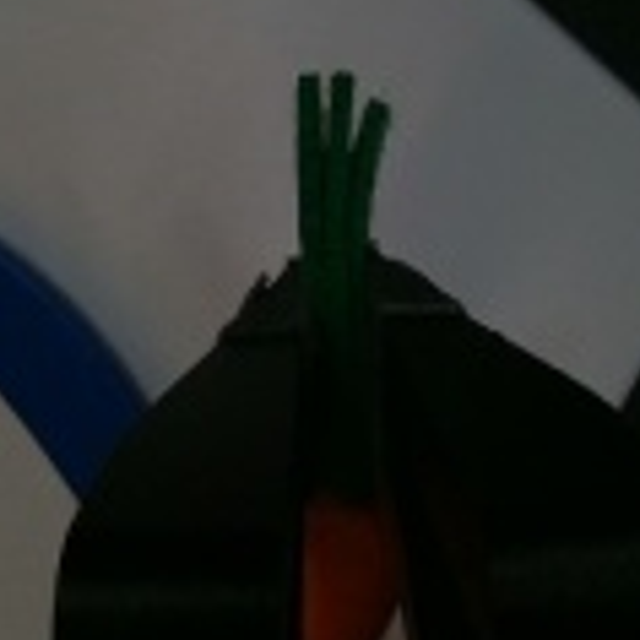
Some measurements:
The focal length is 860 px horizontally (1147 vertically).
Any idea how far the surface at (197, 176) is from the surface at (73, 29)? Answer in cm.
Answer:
5.2 cm.
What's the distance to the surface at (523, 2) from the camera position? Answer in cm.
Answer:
24.0 cm.
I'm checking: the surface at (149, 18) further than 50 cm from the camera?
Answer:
Nope.
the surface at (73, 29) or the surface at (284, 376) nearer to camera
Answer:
The surface at (284, 376).
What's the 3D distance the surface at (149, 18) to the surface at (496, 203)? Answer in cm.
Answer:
11.0 cm.
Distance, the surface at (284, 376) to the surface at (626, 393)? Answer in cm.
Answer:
16.5 cm.
